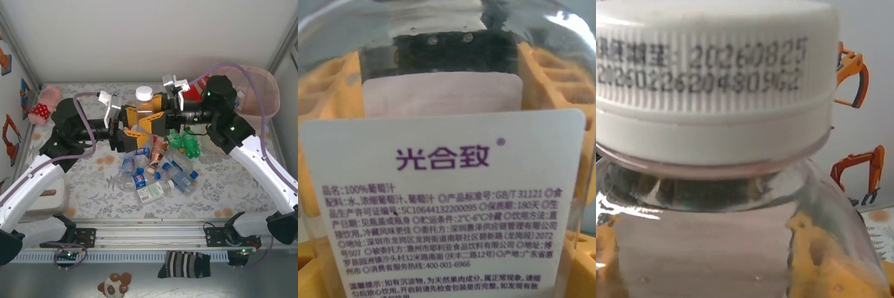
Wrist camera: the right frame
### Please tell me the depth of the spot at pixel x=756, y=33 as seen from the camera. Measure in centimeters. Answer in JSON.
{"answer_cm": 5.3}

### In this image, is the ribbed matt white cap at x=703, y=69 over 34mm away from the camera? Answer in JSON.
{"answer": true}

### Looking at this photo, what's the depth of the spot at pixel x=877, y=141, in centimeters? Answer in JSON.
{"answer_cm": 76.2}

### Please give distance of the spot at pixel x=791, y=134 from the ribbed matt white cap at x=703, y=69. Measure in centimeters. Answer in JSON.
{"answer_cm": 2.1}

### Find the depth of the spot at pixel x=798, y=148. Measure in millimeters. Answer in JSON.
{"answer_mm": 65}

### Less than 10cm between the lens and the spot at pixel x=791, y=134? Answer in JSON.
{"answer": true}

